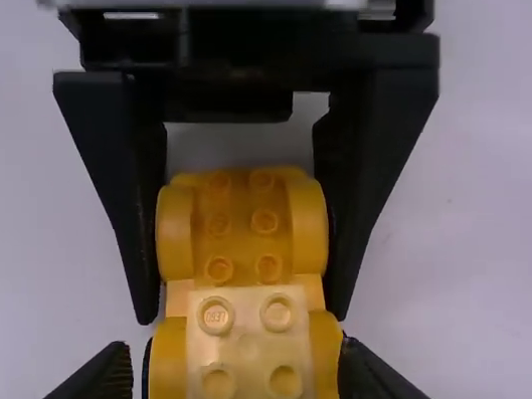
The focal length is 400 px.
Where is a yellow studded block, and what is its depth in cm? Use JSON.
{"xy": [244, 356], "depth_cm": 10.6}
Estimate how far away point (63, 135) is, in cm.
18.4
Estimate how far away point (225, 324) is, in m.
0.110
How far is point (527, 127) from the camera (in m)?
0.177
